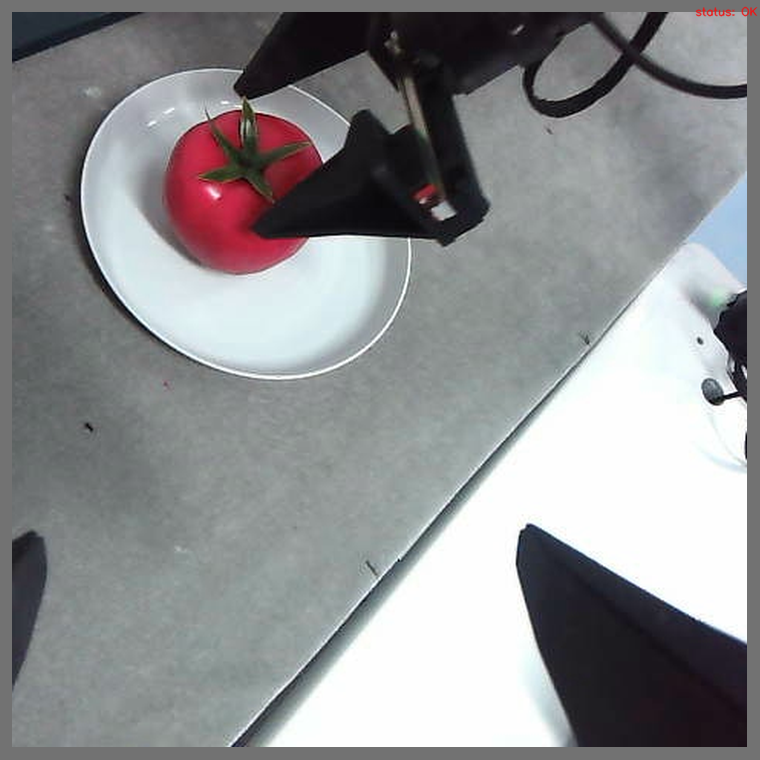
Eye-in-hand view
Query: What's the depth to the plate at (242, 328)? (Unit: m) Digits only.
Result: 0.374
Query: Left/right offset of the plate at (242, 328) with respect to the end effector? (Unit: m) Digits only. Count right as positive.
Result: -0.023
